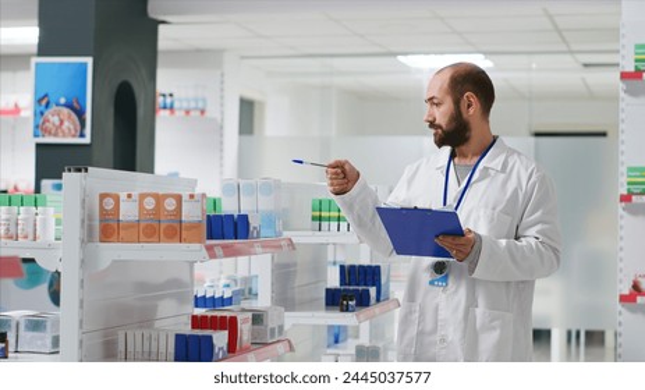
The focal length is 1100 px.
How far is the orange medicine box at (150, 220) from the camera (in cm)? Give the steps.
Endpoints: (149, 192), (149, 242)
Actual size ~ 16.2 cm
Size in pixels = 242 - 192 = 50 px
Distance from the camera = focal length * actual size / size in pixels = 1100 * 16.2 / 50 = 356.4 cm
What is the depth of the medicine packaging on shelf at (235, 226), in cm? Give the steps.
Endpoints: (206, 227), (258, 227)
Actual size ~ 18.0 cm
Size in pixels = 258 - 206 = 52 px
Distance from the camera = focal length * actual size / size in pixels = 1100 * 18.0 / 52 = 380.8 cm
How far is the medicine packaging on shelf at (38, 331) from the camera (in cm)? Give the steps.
Endpoints: (17, 333), (59, 333)
Actual size ~ 15.3 cm
Size in pixels = 59 - 17 = 42 px
Distance from the camera = focal length * actual size / size in pixels = 1100 * 15.3 / 42 = 400.7 cm
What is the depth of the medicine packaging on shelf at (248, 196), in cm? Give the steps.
Endpoints: (248, 179), (248, 213)
Actual size ~ 13.8 cm
Size in pixels = 213 - 179 = 34 px
Distance from the camera = focal length * actual size / size in pixels = 1100 * 13.8 / 34 = 446.5 cm
